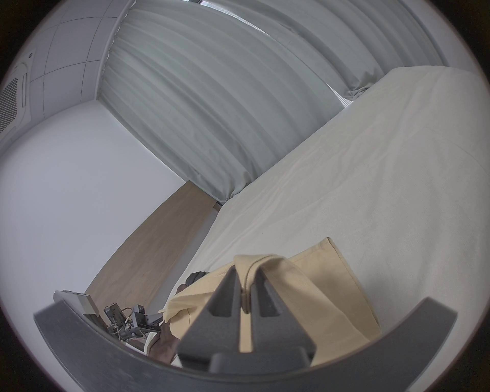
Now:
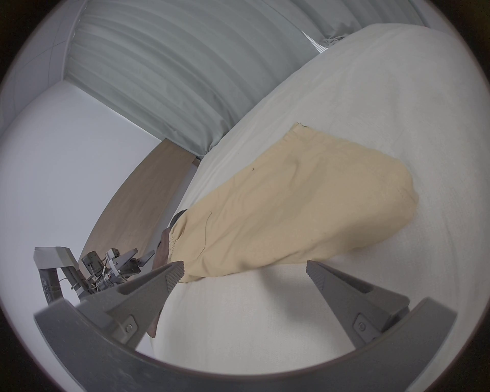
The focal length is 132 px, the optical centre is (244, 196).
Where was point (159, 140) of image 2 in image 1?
[183, 181]
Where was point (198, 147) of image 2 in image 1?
[220, 193]
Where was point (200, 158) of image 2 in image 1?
[220, 203]
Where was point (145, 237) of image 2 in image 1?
[158, 279]
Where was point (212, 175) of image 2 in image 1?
[233, 241]
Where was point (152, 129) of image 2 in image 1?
[178, 170]
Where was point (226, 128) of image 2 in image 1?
[248, 179]
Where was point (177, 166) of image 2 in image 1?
[198, 210]
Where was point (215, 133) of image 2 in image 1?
[238, 183]
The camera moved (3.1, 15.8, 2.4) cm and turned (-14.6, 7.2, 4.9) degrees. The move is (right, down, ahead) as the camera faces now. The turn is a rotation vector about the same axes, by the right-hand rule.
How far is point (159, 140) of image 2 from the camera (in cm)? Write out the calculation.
Same point in image 1: (183, 181)
Lens distortion: too large to triangulate
Estimated depth ~ 119.9 cm
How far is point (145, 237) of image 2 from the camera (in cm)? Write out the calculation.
Same point in image 1: (158, 279)
Lens distortion: too large to triangulate
Estimated depth ~ 75.9 cm
